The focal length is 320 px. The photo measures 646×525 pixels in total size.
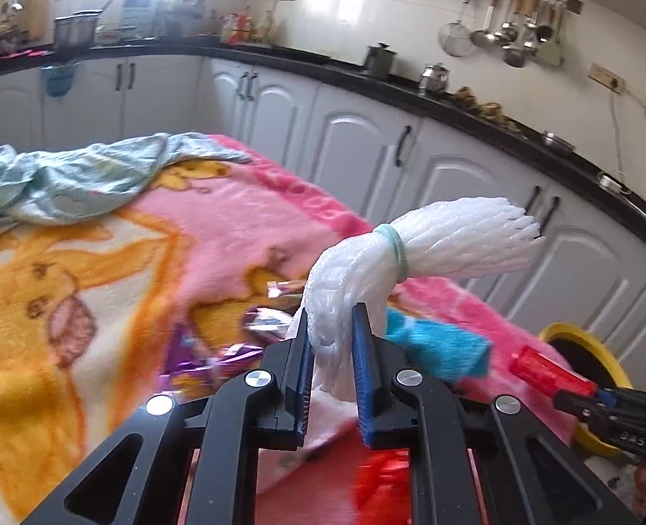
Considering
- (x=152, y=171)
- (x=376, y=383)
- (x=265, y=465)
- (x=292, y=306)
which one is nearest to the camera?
(x=376, y=383)

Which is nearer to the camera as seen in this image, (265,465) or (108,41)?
(265,465)

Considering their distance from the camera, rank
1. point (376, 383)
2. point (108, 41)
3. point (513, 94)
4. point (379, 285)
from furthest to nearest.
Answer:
1. point (108, 41)
2. point (513, 94)
3. point (379, 285)
4. point (376, 383)

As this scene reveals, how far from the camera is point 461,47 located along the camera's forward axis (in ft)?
3.433

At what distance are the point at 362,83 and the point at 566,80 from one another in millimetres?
865

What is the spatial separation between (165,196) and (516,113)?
4.272 feet

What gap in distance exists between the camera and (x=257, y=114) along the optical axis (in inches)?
47.78

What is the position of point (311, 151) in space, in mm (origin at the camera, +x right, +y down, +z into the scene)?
(-44, -399, 1102)

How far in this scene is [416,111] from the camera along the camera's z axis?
0.792 metres

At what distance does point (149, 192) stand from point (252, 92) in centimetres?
101.4

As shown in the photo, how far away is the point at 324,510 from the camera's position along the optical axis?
15.6 cm

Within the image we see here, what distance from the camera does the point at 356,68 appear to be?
1.299 meters

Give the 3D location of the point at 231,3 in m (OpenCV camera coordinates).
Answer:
(-0.644, -1.751, 1.576)

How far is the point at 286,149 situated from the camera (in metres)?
1.176

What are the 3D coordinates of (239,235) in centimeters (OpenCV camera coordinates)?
(-9.8, -3.1, 36.5)

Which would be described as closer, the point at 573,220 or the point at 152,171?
the point at 152,171

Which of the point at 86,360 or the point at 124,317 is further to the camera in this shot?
the point at 124,317

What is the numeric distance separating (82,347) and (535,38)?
4.939 ft

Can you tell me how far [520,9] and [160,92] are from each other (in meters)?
1.713

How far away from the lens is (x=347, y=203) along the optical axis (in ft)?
3.529

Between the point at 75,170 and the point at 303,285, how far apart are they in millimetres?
376

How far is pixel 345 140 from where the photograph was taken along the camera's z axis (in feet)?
3.244

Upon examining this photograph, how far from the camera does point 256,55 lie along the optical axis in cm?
108.4
